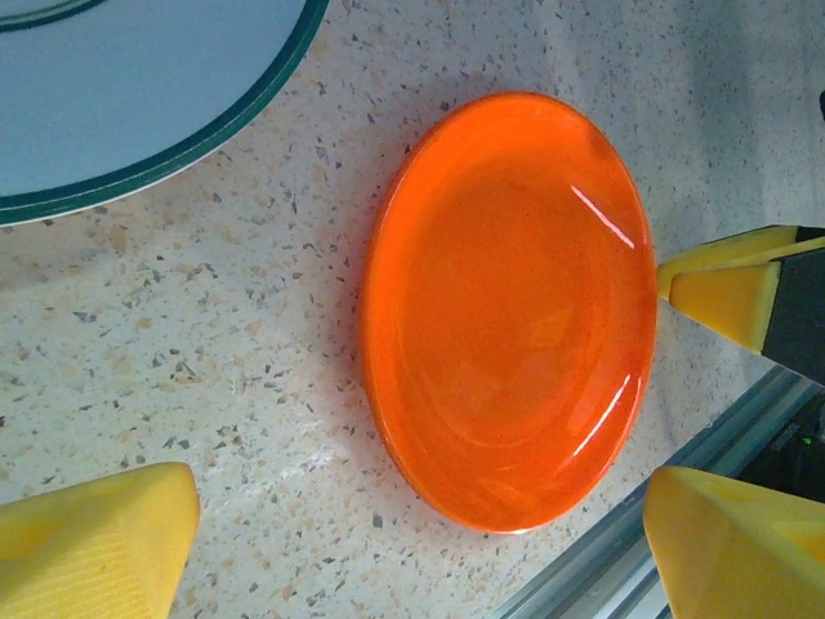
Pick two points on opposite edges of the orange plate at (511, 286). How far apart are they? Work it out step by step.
Actual size ≈ 14.5 cm
Opposite edges: (498, 532), (521, 92)
Size in pixels = √((521 - 498)² + (532 - 92)²) = 441 px
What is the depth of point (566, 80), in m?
0.21
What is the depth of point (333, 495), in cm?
14.9
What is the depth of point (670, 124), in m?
0.26
